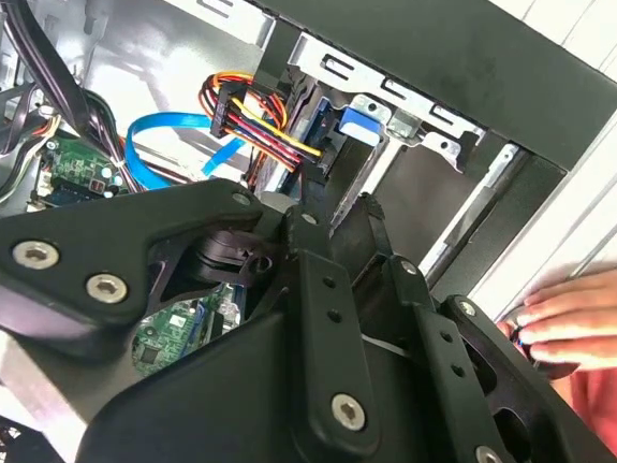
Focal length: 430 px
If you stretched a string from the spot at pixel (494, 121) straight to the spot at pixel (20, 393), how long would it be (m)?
Roughly 0.165 m
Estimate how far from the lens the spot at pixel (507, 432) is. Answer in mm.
Roughly 97 mm
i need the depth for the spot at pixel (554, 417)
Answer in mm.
Roughly 88 mm
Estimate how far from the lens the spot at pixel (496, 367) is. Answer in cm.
Roughly 10.4 cm
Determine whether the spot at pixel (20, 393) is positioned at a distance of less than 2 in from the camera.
No
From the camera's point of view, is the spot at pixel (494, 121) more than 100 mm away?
Yes
